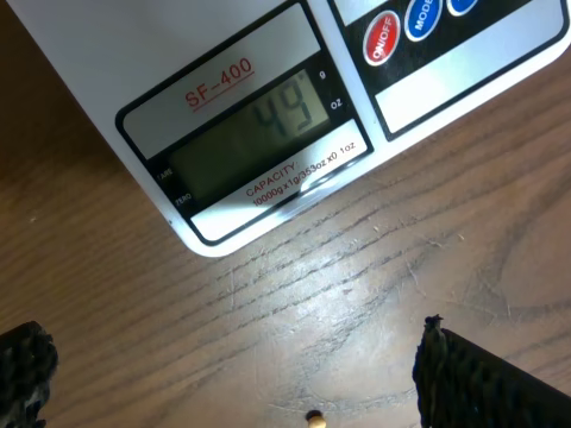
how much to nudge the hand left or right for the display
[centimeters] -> right by 1
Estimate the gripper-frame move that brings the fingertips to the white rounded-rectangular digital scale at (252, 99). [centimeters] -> right by 1, up by 5 and forward by 6
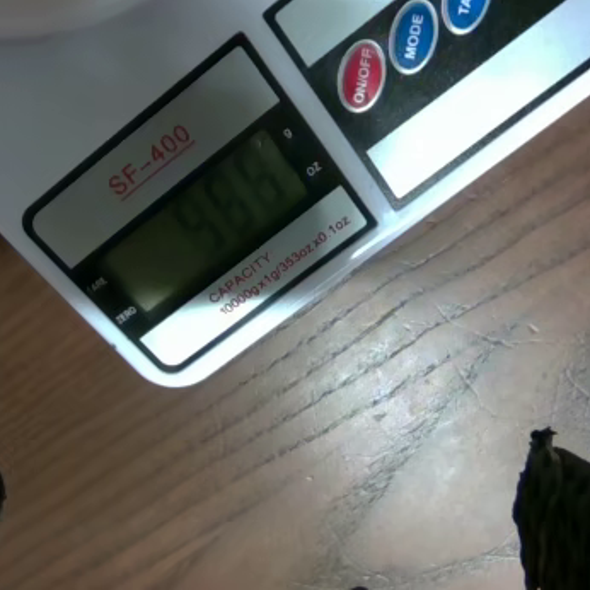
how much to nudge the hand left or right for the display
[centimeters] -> left by 1
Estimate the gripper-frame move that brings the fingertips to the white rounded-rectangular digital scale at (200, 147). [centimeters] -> left by 1, up by 4 and forward by 6
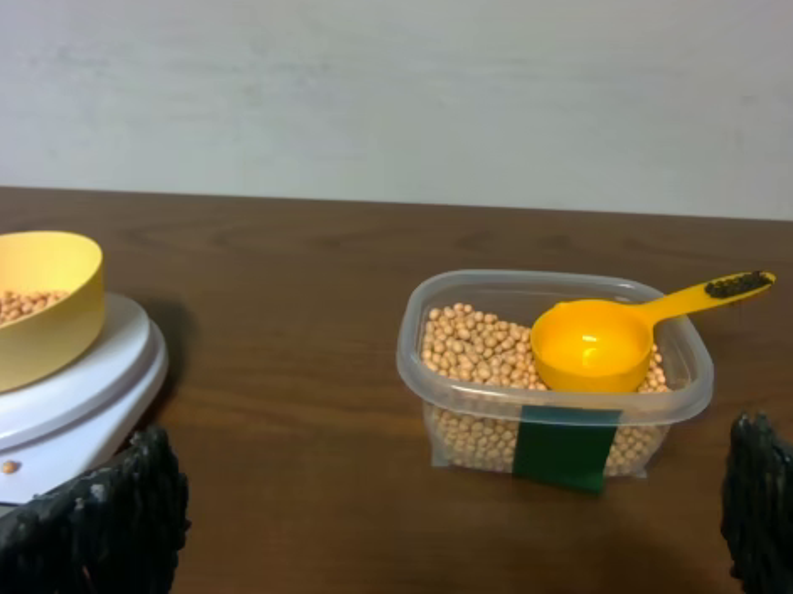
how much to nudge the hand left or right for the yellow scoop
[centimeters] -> right by 8
